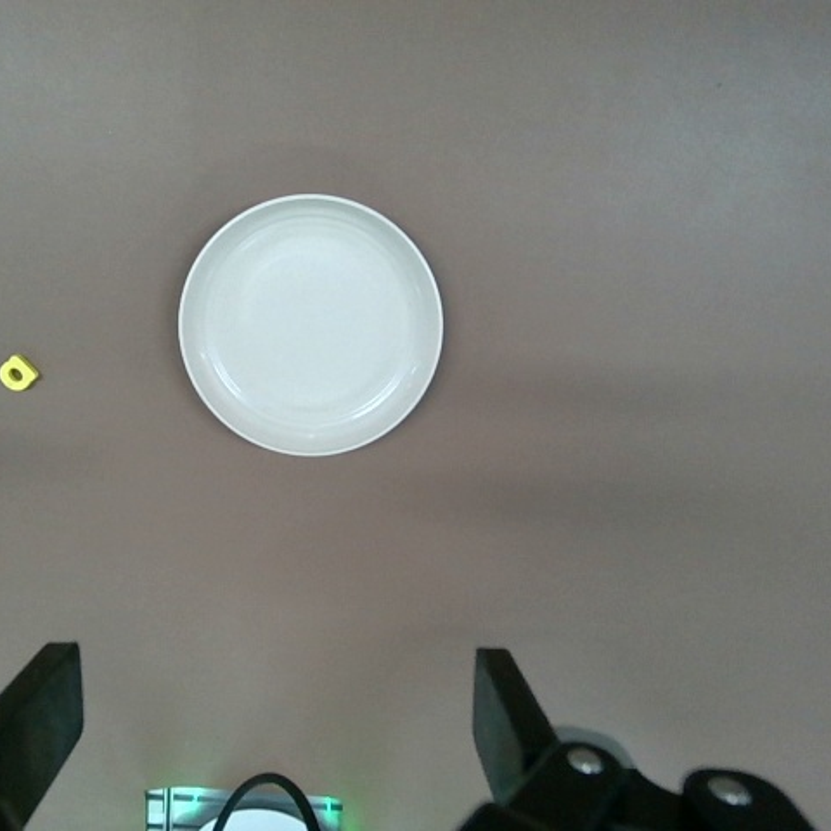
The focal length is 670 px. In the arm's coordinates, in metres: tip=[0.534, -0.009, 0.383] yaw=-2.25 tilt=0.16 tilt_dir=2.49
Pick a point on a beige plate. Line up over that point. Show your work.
Beige plate: at (310, 326)
Going straight down, the gripper lands at: (306, 361)
Error right in the image ≈ 0.004 m
Error up in the image ≈ 0.027 m
Image right, in the arm's axes = (cos(yaw), sin(yaw)) = (cos(-2.25), sin(-2.25)) = (-0.628, -0.778)
Image up, in the arm's axes = (-sin(yaw), cos(yaw)) = (0.778, -0.628)
Move = error right * image right + error up * image up = 0.004 * (-0.628, -0.778) + 0.027 * (0.778, -0.628) = (0.018, -0.020) m
Target = tip + move = (0.534, -0.009) + (0.018, -0.020) = (0.552, -0.029) m
Length of the move = sqrt(0.018^2 + (-0.020)^2) = 0.027 m
Lined up before the move (within 0.02 m)? 0.027 >= 0.02, so no
